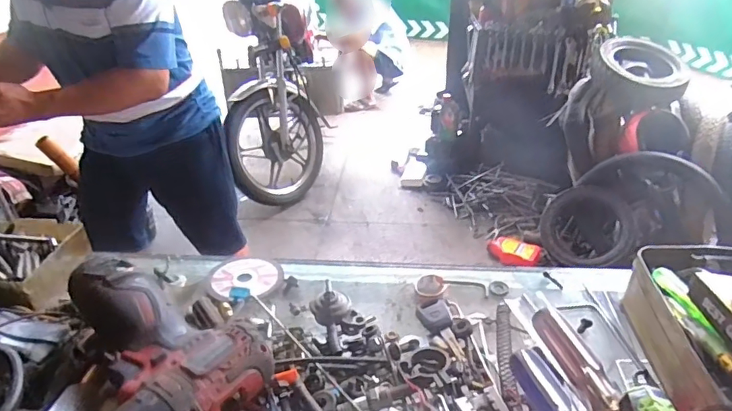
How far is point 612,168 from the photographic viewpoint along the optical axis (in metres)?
2.25

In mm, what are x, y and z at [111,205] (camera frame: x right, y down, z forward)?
(-772, -1, 1516)

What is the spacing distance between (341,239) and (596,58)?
4.610 ft

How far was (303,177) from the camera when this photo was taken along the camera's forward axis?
8.759 feet

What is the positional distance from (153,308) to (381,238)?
1.94 meters

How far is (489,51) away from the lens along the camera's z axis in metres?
2.58

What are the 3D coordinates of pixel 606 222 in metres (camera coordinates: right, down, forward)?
(1.057, 0.077, 2.194)

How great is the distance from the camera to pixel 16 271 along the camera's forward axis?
0.47 m

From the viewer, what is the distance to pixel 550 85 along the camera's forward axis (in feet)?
8.37

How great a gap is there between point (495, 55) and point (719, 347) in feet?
7.98

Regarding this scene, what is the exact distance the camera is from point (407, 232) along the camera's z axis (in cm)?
236.4

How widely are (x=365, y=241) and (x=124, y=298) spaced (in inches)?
74.49

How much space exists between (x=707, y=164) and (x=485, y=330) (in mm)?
2033

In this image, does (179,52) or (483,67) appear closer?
(179,52)

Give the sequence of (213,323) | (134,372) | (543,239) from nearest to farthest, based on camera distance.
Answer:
1. (134,372)
2. (213,323)
3. (543,239)

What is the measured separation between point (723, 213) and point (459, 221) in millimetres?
1073

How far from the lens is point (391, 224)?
2.43 metres

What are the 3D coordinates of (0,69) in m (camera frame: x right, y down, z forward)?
(-0.881, -0.329, 1.204)

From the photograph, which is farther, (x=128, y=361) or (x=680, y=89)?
(x=680, y=89)

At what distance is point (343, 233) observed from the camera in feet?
7.58

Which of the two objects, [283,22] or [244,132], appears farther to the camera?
[244,132]

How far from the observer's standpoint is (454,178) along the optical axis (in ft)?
8.63

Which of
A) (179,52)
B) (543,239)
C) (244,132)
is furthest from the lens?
(244,132)
